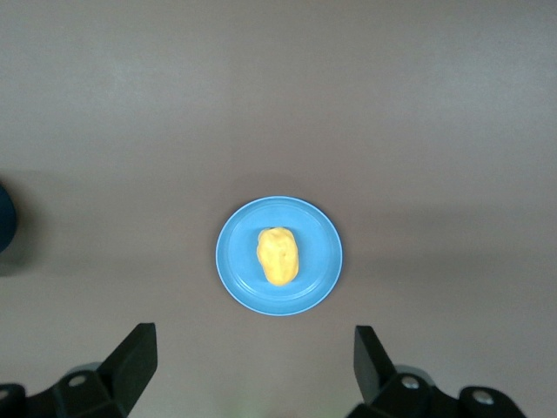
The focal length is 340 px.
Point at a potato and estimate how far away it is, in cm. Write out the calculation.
Position in the image: (278, 256)
Edges: (278, 227), (278, 285)
Apparent size = 285 − 227 = 58 px
Real size ≈ 8.6 cm
Distance from the camera = focal length × real size ÷ apparent size = 340 × 8.6 ÷ 58 = 50.4 cm
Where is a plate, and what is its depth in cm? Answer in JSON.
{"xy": [236, 262], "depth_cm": 54.5}
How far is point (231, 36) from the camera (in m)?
0.479
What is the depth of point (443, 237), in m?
0.537
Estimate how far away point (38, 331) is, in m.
0.590
